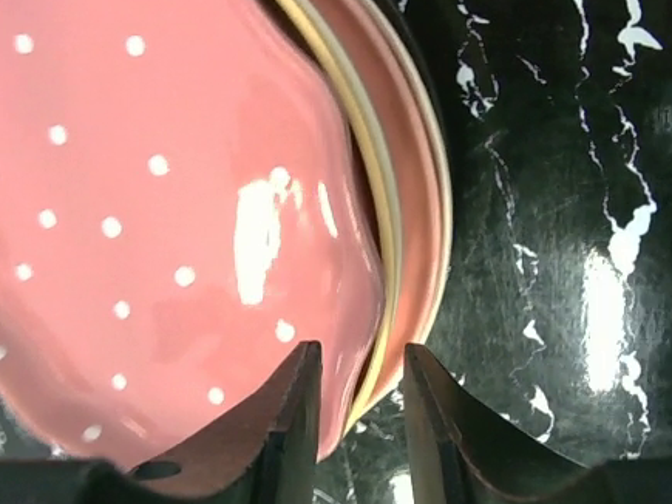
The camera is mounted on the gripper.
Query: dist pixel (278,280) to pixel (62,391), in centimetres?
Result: about 12.1 cm
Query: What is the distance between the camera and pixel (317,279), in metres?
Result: about 0.172 m
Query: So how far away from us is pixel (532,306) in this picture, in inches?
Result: about 9.4 in
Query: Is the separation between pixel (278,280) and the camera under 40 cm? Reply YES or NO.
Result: YES
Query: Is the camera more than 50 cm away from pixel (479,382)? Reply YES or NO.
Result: NO
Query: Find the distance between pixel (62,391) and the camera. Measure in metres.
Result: about 0.244 m
